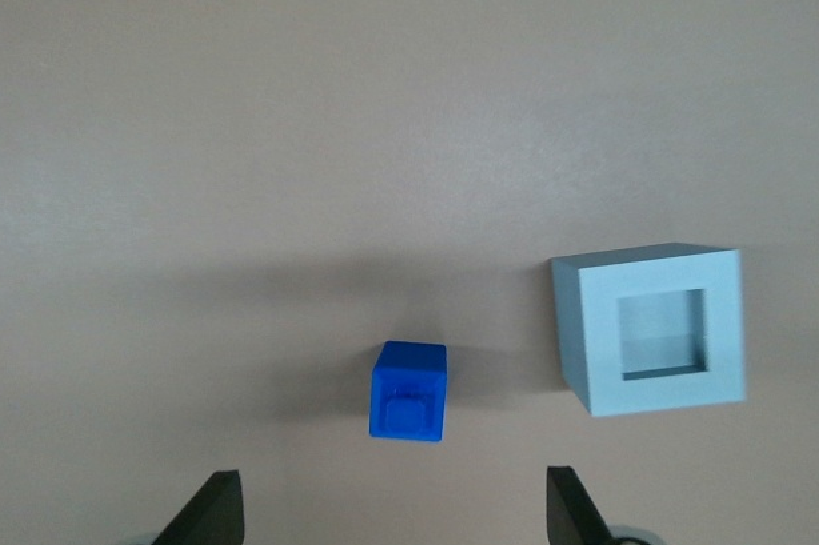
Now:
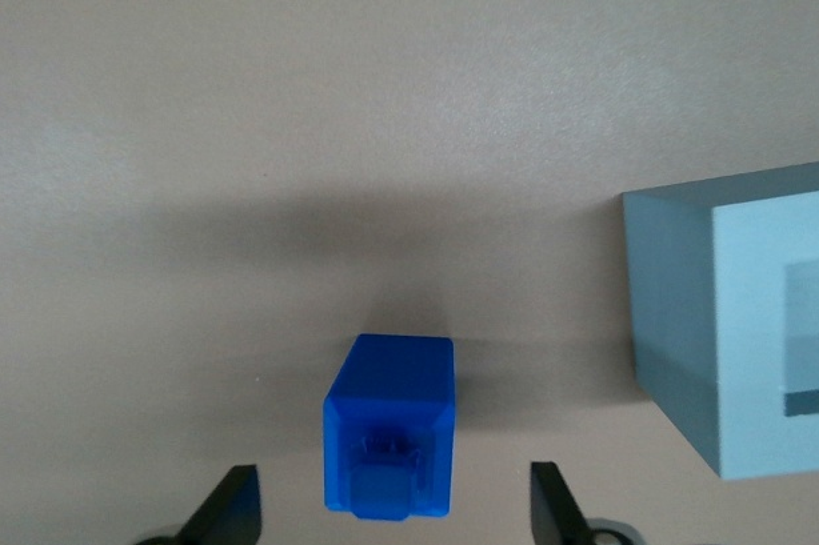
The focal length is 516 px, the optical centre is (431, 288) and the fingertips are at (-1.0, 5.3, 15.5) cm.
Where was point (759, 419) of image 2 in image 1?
[609, 381]
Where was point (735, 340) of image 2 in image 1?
[594, 338]
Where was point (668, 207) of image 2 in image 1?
[569, 267]
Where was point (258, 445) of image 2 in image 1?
[306, 418]
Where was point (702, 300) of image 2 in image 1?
[579, 317]
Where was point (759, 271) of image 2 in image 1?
[603, 302]
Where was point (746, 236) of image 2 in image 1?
[595, 284]
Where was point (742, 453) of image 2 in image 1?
[601, 400]
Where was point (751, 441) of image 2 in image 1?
[605, 394]
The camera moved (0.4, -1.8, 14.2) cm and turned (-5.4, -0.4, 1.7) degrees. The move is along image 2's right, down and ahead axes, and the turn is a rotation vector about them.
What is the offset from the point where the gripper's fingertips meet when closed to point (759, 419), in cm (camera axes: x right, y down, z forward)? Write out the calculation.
In image 1: (609, 381)
Lens distortion: small
Corrected for the turn = (609, 381) rotated by (5.4, 0.4, -1.7) degrees = (613, 326)
Disparity in x = 613 - 759 = -146 px
Pixels from centre = 613 - 431 = 182 px
Depth = (focal length · move right - pixels from centre · move ahead) / disparity = (516 · 0.4 - 182 · 14.2) / (-146) = (206.4 - 2584.4) / (-146) = -2378 / (-146) = 16.3 cm
Right of the camera = (x - centre x) · depth / focal length = (759 - 431) · 16.3 / 516 = 10.4 cm
Down from the camera = (y - centre y) · depth / focal length = (419 - 288) · 16.3 / 516 = 4.1 cm
Offset = (right, down, depth) - fingertips = (10.4, 4.1, 16.3) - (-1.0, 5.3, 15.5) = (11.4, -1.2, 0.8) cm
Between the fingers? no
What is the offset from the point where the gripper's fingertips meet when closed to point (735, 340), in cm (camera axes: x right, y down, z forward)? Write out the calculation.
In image 1: (594, 338)
Lens distortion: small
Corrected for the turn = (594, 338) rotated by (5.4, 0.4, -1.7) degrees = (598, 284)
Disparity in x = 598 - 735 = -137 px
Pixels from centre = 598 - 431 = 167 px
Depth = (focal length · move right - pixels from centre · move ahead) / disparity = (516 · 0.4 - 167 · 14.2) / (-137) = (206.4 - 2371.4) / (-137) = -2165 / (-137) = 15.8 cm
Right of the camera = (x - centre x) · depth / focal length = (735 - 431) · 15.8 / 516 = 9.3 cm
Down from the camera = (y - centre y) · depth / focal length = (340 - 288) · 15.8 / 516 = 1.6 cm
Offset = (right, down, depth) - fingertips = (9.3, 1.6, 15.8) - (-1.0, 5.3, 15.5) = (10.3, -3.7, 0.3) cm
Between the fingers? no
